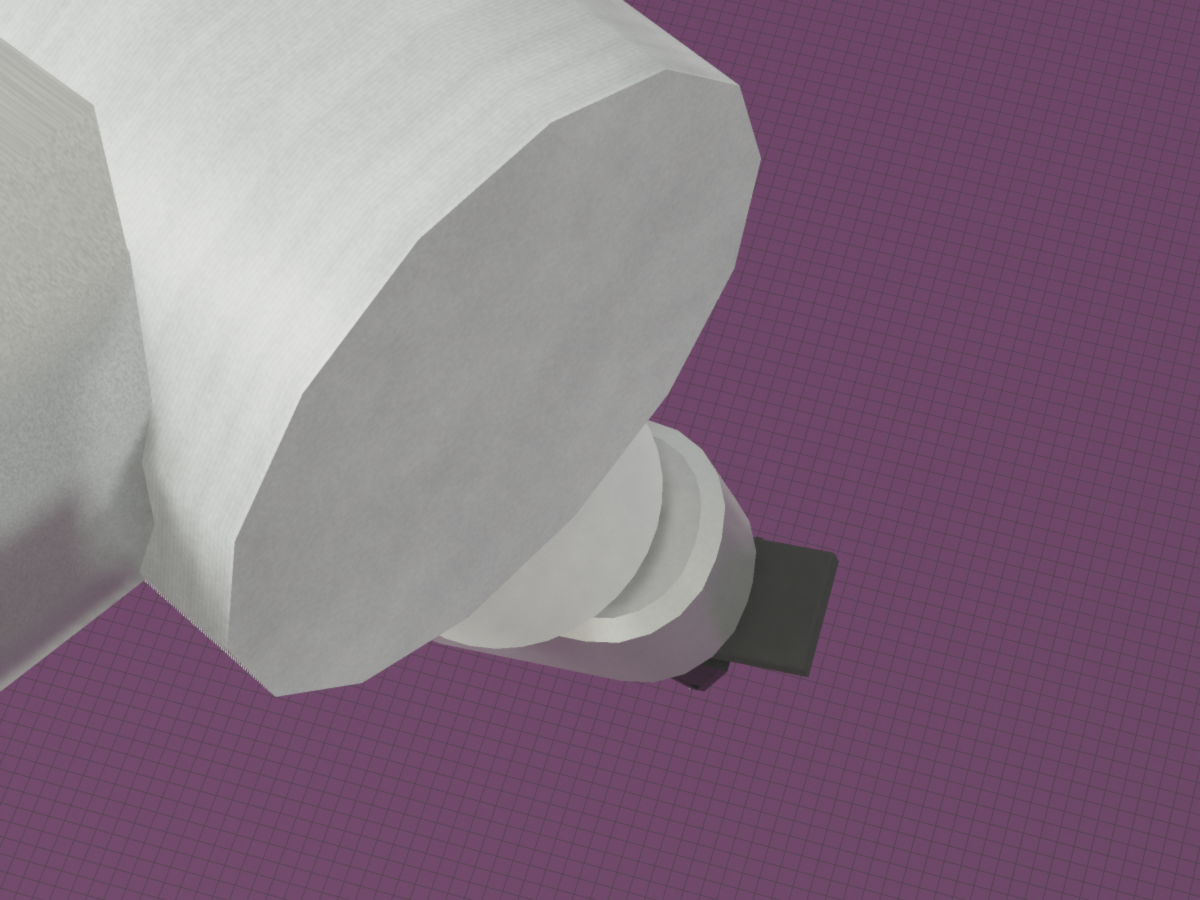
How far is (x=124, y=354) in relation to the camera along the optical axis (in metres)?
0.38

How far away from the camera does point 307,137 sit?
14.68 inches

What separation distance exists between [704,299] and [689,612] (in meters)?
0.12

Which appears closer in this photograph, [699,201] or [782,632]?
[699,201]

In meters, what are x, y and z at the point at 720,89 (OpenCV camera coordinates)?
(0.016, -0.047, 0.405)

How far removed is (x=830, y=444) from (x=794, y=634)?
121.6cm

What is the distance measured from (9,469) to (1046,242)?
152.3 cm

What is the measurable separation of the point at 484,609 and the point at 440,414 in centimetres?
13.0

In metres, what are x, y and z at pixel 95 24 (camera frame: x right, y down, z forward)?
(-0.062, -0.052, 0.384)

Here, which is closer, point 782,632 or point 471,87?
point 471,87

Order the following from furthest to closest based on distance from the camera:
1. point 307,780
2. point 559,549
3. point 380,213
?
1. point 307,780
2. point 559,549
3. point 380,213

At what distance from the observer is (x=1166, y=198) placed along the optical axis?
6.112 feet

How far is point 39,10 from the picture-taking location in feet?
1.27

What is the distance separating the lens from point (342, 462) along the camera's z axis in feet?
1.27

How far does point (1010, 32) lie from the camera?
1.93m

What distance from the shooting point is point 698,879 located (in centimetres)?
165.1

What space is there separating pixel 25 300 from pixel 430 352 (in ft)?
0.17

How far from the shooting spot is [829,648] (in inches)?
67.62

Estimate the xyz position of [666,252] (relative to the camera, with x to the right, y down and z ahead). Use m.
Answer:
(0.009, -0.027, 0.424)

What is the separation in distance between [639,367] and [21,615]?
0.344 feet

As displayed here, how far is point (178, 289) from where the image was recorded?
1.228 feet

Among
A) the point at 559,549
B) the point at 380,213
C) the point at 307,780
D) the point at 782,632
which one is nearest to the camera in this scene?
the point at 380,213
